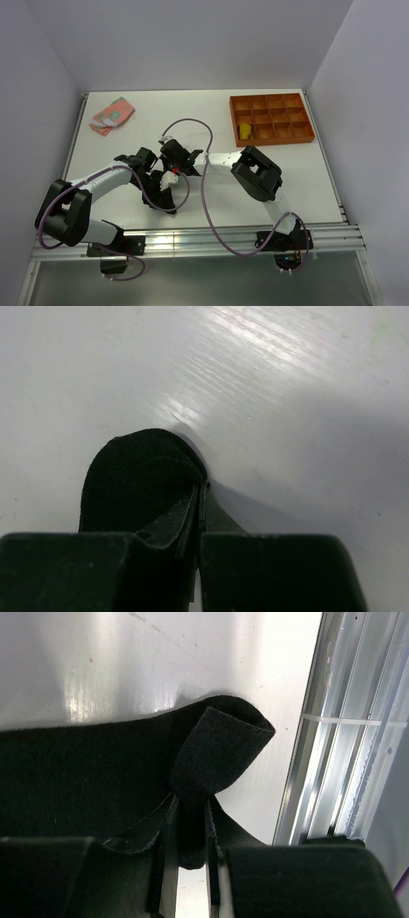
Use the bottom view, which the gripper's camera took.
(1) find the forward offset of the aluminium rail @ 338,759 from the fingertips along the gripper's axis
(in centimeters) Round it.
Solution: About 5 cm, forward only.
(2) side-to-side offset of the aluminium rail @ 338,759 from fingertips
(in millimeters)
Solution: 115 mm right or so.
